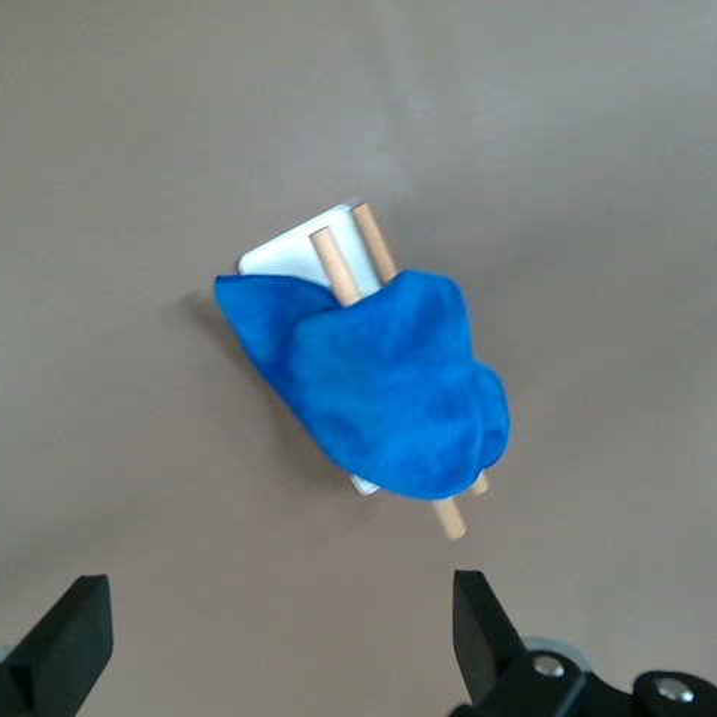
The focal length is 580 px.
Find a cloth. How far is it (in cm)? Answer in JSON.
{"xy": [378, 374], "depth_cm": 36.4}
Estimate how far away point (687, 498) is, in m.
0.646
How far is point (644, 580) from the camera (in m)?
0.644
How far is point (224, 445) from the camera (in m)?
0.487
